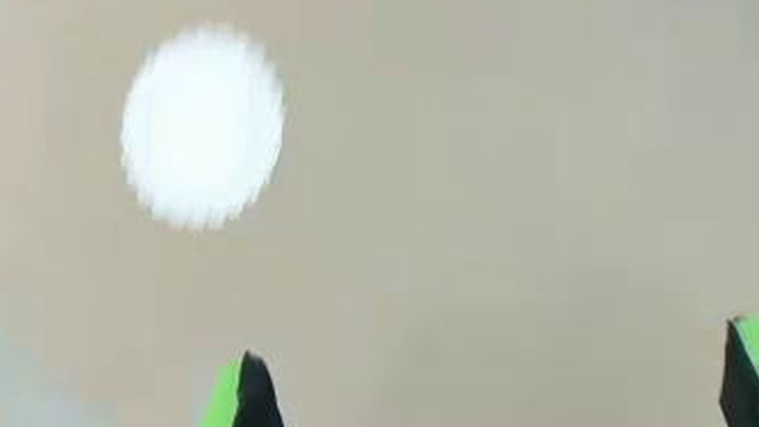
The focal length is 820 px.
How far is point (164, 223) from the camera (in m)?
0.43
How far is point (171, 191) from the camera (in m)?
0.43
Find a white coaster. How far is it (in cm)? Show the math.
Position in the image: (205, 101)
Edge pixels: (202, 28), (202, 228)
Size in the image = 228 - 28 = 200 px
True size ≈ 11.0 cm
Distance = focal length * true size / size in the image = 820 * 11.0 / 200 = 45.1 cm
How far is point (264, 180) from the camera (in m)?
0.42
